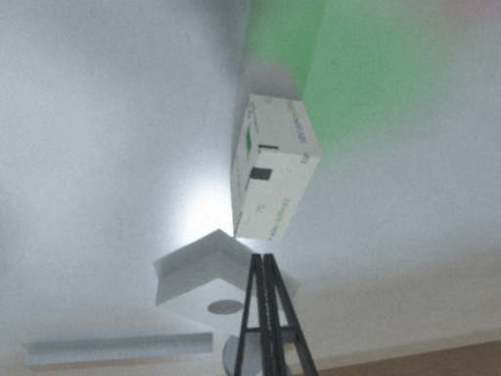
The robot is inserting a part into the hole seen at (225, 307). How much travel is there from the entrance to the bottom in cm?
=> 0.9 centimetres
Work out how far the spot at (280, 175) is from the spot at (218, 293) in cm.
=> 13.8 centimetres
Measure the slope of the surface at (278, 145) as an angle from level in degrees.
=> 88°
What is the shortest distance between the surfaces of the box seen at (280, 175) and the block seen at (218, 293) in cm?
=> 7.0 centimetres
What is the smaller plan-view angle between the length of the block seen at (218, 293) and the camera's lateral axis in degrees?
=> 54°
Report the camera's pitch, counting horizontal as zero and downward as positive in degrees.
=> 44°
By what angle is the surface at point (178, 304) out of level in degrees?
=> 0°
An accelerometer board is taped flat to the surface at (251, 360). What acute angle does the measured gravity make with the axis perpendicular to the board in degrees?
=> 90°
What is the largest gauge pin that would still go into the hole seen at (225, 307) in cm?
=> 2.9 centimetres
